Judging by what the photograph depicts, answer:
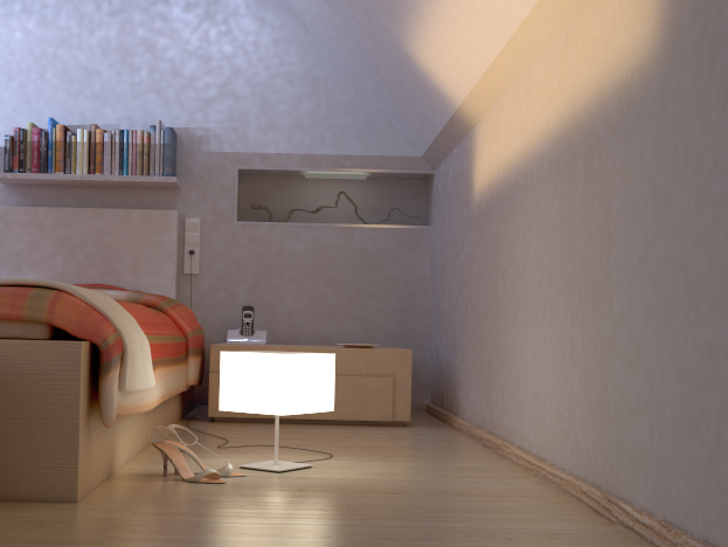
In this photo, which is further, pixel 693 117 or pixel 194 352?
pixel 194 352

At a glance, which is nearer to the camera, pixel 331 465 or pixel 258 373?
pixel 258 373

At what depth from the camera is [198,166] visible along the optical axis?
210 inches

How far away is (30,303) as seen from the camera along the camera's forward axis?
236 cm

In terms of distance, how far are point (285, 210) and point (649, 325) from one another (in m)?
3.68

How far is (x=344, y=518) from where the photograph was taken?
2171 millimetres

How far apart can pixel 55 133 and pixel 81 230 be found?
49 cm

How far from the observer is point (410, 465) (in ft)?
10.1

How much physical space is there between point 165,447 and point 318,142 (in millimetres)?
2932

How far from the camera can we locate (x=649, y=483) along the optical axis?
6.86ft

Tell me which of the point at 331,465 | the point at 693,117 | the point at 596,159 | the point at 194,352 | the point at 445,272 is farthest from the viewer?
the point at 445,272

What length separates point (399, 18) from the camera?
402 cm

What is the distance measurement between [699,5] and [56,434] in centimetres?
156

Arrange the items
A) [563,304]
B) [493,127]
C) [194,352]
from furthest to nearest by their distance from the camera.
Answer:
[194,352]
[493,127]
[563,304]

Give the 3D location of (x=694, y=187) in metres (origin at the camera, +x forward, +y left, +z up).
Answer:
(1.93, -0.59, 0.15)

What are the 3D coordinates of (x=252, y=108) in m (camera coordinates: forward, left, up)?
(5.37, 0.57, 0.85)

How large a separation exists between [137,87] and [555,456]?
11.0 ft

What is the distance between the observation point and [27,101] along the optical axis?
529 centimetres

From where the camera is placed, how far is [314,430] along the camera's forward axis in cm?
410

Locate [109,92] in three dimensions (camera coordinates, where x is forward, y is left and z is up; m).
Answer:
(5.32, 1.31, 0.93)

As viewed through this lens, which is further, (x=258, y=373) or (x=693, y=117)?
(x=258, y=373)

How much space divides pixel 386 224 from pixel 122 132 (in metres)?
1.41

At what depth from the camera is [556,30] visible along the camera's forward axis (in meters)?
2.96
